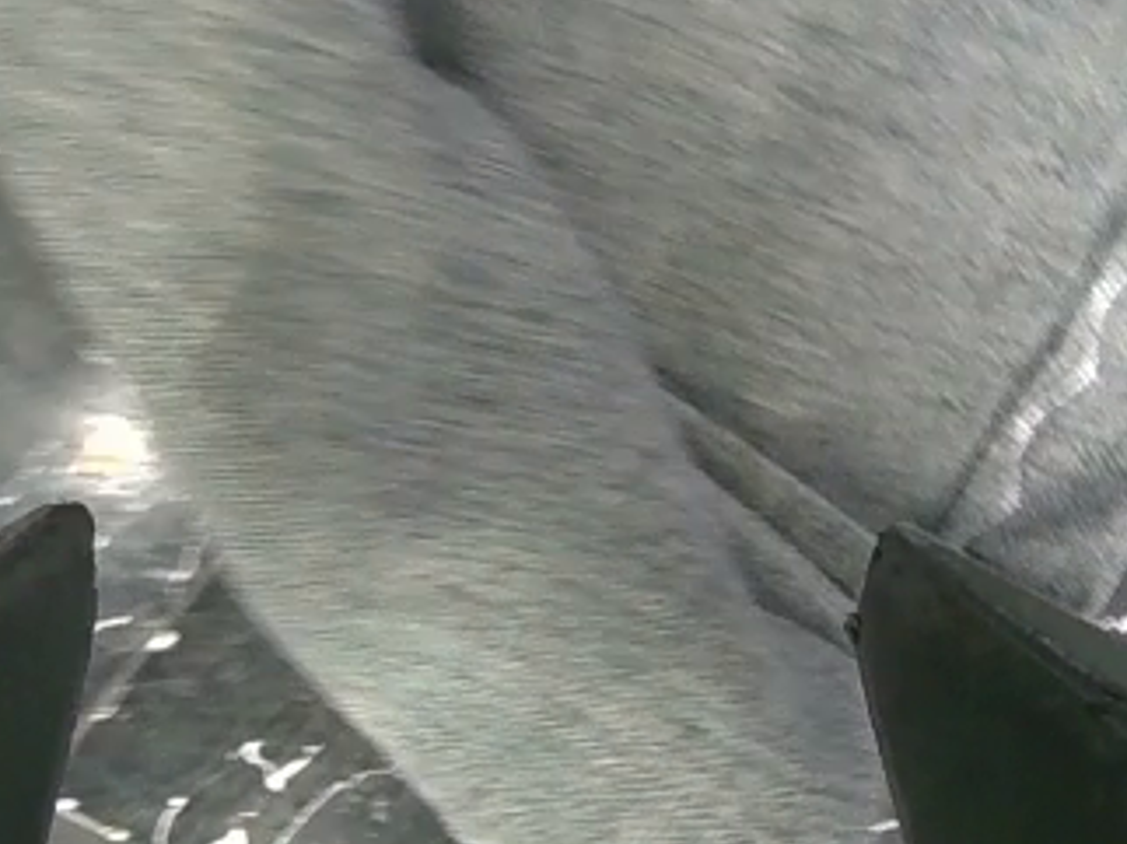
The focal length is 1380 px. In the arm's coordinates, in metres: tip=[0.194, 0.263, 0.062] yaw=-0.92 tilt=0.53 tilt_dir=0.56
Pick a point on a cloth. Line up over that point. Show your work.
Cloth: pixel (666, 57)
Where the gripper would land: (450, 447)
Error right in the picture ≈ 0.029 m
Error up in the picture ≈ 0.047 m
Picture right, in the arm's axes = (cos(yaw), sin(yaw)) = (cos(-0.92), sin(-0.92)) = (0.606, -0.796)
Picture up, in the arm's axes = (-sin(yaw), cos(yaw)) = (0.796, 0.606)
Move = error right × picture right + error up × picture up = 0.029 × (0.606, -0.796) + 0.047 × (0.796, 0.606) = (0.055, 0.005) m
Goal = tip + move = (0.194, 0.263) + (0.055, 0.005) = (0.249, 0.268) m
Distance to move = √(0.055² + 0.005²) = 0.055 m
Lined up already (within 0.02 m)? 0.055 ≥ 0.02, so no
